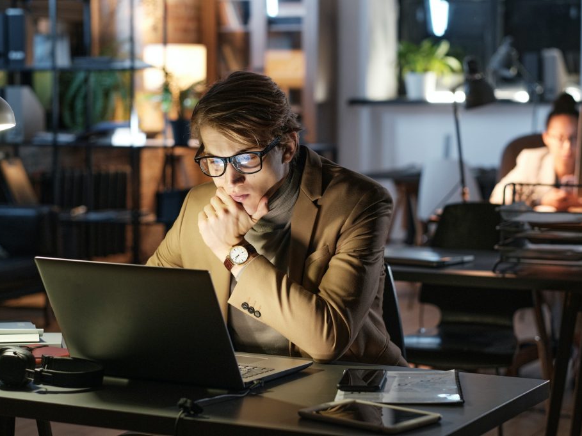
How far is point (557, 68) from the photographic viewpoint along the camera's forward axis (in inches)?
507

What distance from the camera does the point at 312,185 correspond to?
122 inches

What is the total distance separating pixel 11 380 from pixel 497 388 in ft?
2.37

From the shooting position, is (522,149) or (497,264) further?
(522,149)

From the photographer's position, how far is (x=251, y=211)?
119 inches

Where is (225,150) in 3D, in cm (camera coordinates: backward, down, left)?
(-290, -12, 12)

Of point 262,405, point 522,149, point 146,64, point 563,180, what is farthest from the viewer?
point 146,64

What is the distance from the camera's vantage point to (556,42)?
1438 centimetres

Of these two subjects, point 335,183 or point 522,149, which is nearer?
point 335,183

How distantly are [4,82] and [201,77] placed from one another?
2403 millimetres

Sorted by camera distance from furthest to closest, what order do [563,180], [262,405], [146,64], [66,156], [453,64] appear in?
1. [453,64]
2. [66,156]
3. [146,64]
4. [563,180]
5. [262,405]

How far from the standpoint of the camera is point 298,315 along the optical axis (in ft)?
8.87

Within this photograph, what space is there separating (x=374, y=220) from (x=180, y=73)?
33.6ft

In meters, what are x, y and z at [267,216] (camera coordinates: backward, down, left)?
(-3.17, 0.00, 0.05)

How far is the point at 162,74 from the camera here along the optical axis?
1272 cm

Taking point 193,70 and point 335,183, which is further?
point 193,70

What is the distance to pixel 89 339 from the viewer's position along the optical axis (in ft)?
7.93

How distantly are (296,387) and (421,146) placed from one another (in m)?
12.0

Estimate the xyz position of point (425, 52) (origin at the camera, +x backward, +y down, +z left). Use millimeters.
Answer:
(-14400, -1513, -1225)

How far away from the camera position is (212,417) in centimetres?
206

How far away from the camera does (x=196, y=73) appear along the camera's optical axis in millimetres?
13218

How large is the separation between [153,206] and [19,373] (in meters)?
10.4

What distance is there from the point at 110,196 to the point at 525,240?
7.17 metres
